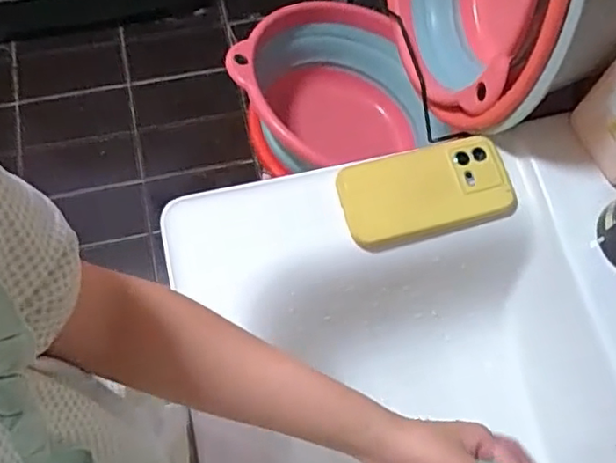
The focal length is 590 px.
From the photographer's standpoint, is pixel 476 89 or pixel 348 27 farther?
pixel 348 27

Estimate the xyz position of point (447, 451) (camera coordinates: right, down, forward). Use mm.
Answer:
(97, 153, 407)

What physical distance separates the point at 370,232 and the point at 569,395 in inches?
10.88

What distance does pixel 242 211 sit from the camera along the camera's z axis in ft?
1.94

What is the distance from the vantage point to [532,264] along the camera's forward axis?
0.63 meters

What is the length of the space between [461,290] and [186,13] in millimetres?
1531

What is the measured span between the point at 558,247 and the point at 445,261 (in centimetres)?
12.1

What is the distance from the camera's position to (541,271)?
0.63m

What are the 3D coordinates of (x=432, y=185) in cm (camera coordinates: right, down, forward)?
(12.7, -4.7, 59.4)

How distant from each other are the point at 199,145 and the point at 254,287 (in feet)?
3.72

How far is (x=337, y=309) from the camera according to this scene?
2.007 feet

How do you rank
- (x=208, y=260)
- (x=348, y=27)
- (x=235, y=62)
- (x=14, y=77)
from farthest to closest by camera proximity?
(x=14, y=77), (x=348, y=27), (x=235, y=62), (x=208, y=260)

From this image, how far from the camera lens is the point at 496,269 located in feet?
2.08

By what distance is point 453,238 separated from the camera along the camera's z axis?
0.59 m

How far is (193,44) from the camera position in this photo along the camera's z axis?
6.266 feet

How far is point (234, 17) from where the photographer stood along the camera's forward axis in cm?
191.3

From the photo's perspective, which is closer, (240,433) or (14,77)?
(240,433)

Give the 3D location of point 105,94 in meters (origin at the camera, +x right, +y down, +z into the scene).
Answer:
(-0.606, -0.410, 1.756)

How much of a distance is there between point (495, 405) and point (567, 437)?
3.05 inches

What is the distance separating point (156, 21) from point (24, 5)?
1.242ft

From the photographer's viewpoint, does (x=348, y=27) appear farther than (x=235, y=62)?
Yes

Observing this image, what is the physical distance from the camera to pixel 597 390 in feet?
1.98

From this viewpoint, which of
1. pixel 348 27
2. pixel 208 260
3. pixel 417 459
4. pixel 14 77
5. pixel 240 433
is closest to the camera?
pixel 417 459
